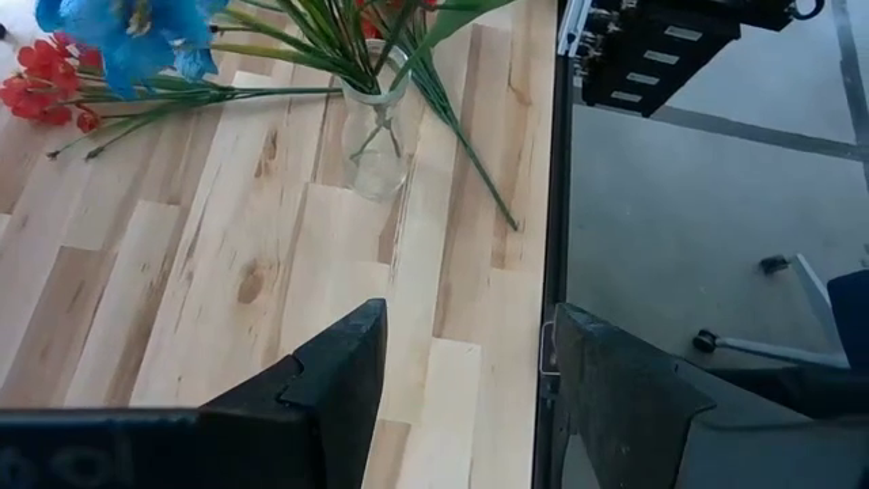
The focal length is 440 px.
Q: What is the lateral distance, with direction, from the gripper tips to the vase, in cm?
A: 5.1 to the left
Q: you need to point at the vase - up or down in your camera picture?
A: up
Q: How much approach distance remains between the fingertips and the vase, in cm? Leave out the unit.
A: 19.8
